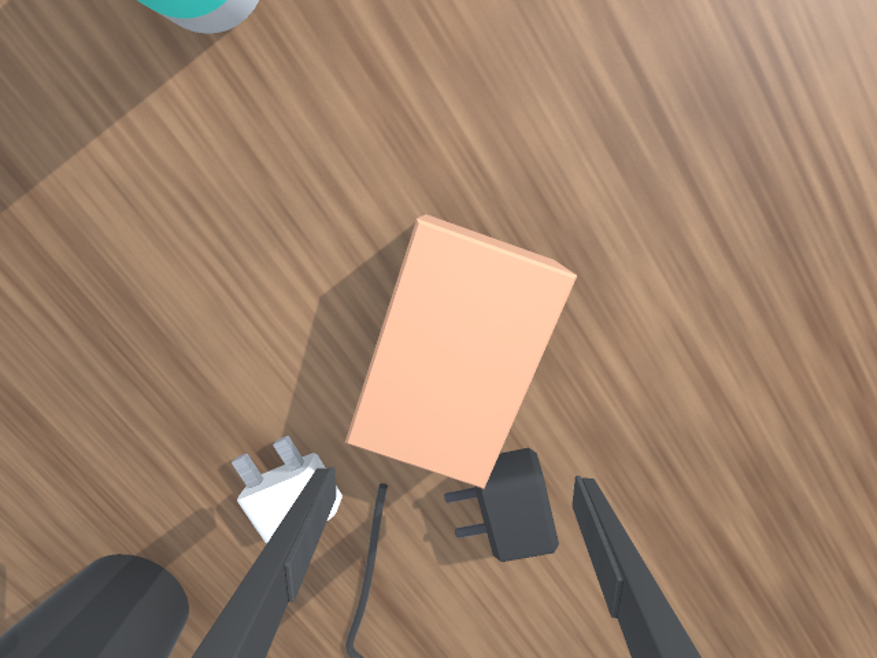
Relative to the jaws and in their own frame, the spot at pixel 108,58 is 13.1cm to the left, 13.3cm up and 6.8cm forward.
The horizontal and vertical correction to target the plug at pixel 513,509 is 2.4cm to the right and 3.9cm down.
Along the gripper's own axes, the block at pixel 456,350 is offset from the fingertips by 0.0cm to the right, 3.4cm up and 2.6cm forward.
The lateral offset of the charger at pixel 276,487 from the gripper fingertips is 7.7cm to the left.
To center the spot at pixel 799,165 on the tool axis, the gripper moves 12.6cm to the right and 9.5cm up.
Taken left-right from the claw, the spot at pixel 278,326 is located 7.7cm to the left.
